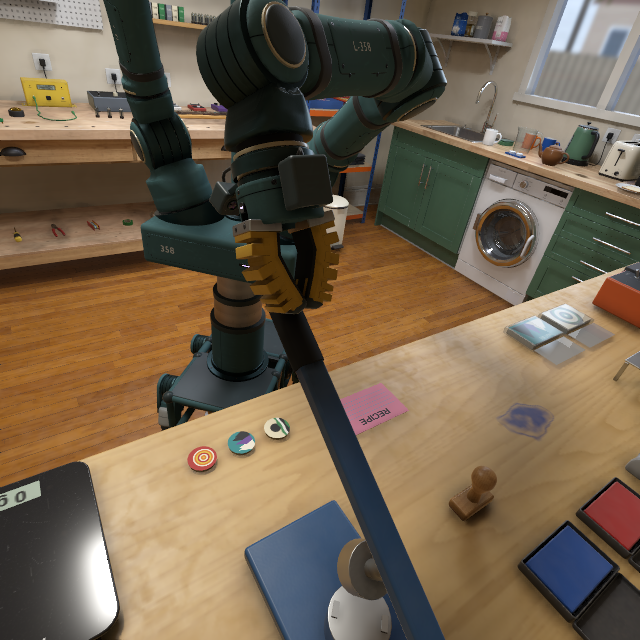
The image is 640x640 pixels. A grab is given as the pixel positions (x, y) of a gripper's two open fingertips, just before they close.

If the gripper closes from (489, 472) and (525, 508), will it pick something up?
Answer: No

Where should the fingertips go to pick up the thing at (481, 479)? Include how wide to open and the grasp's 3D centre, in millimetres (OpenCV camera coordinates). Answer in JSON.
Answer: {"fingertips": [[465, 470], [496, 501]], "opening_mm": 51, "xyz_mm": [217, 223, 552]}

